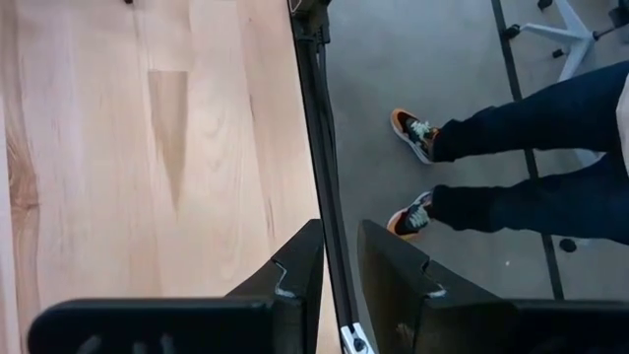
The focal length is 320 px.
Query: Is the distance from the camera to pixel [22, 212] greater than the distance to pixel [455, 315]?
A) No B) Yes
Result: B)
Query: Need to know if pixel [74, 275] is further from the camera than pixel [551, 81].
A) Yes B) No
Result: B)
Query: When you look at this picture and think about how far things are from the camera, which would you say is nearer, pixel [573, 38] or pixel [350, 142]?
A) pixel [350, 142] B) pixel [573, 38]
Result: A)
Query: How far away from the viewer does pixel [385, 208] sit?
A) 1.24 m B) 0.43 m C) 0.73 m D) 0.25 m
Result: A)
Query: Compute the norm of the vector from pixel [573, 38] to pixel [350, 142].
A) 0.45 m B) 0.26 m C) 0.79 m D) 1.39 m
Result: D)
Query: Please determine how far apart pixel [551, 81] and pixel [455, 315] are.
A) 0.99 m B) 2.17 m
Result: B)
